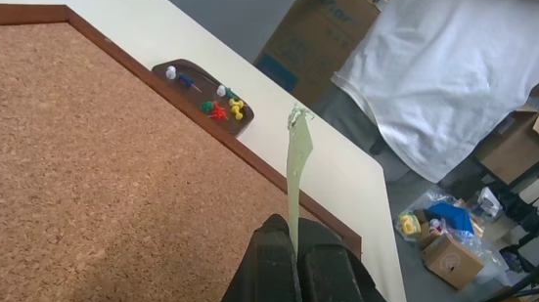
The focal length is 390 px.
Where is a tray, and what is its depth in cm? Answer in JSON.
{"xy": [202, 94], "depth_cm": 33.6}
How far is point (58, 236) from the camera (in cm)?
15.2
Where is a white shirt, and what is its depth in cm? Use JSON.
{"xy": [454, 60], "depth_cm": 65.8}
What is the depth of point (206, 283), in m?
0.18
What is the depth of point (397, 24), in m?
0.70
